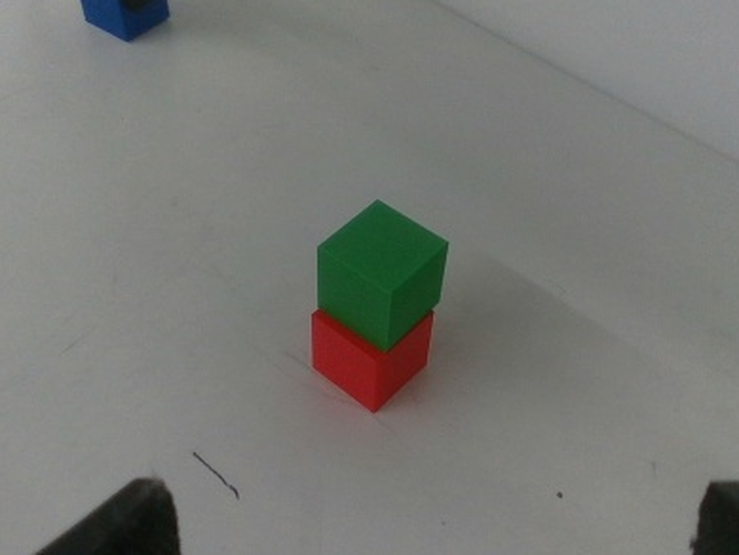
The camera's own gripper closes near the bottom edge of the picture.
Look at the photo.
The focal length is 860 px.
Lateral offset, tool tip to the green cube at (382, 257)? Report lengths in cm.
Left: 1.2 cm
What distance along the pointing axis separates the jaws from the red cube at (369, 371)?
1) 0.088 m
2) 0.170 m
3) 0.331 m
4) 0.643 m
3
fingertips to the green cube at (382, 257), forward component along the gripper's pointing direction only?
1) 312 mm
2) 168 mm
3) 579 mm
1
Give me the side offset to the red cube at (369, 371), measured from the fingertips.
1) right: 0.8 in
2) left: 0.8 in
2
